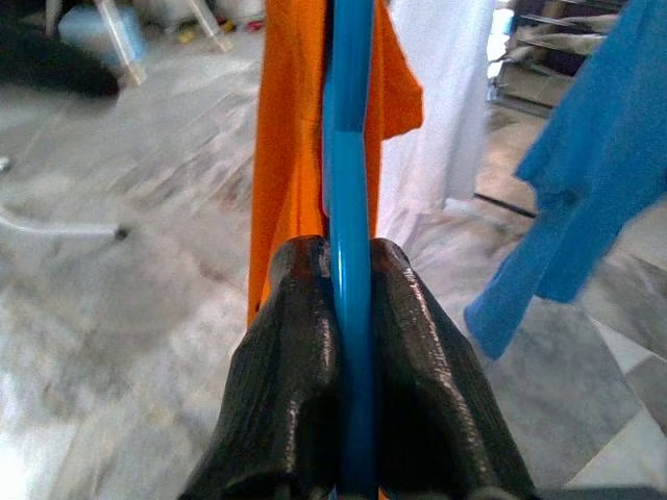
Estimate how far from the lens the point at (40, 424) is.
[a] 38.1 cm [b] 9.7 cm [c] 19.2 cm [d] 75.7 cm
[d]
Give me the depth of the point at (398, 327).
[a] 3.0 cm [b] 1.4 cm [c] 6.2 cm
[c]
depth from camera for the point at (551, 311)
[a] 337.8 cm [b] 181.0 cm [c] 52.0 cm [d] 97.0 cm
[d]
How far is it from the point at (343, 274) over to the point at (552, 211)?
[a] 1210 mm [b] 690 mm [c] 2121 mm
[b]
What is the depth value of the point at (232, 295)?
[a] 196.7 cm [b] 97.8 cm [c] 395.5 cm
[b]
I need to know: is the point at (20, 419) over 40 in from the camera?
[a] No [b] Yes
[a]
